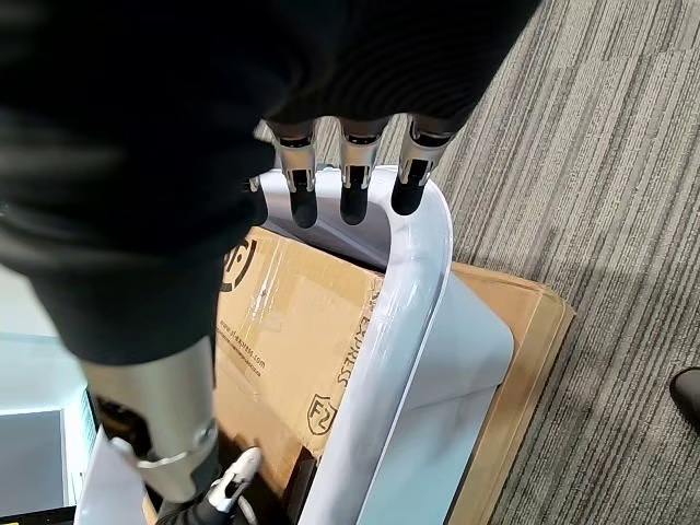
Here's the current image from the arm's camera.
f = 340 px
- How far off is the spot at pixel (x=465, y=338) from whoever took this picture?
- About 25 cm from the camera.
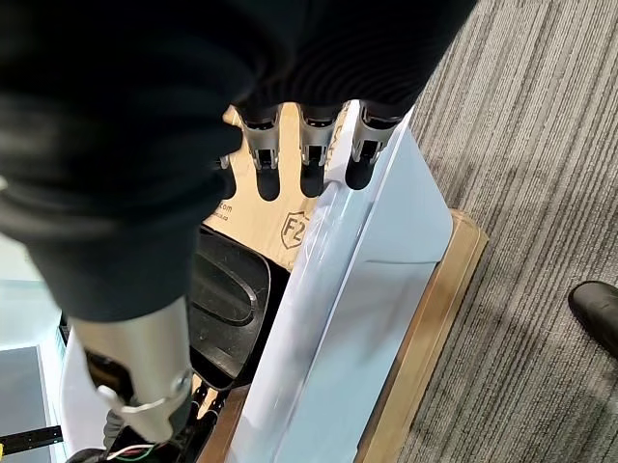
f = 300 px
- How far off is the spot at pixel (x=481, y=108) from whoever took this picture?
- About 54 cm from the camera.
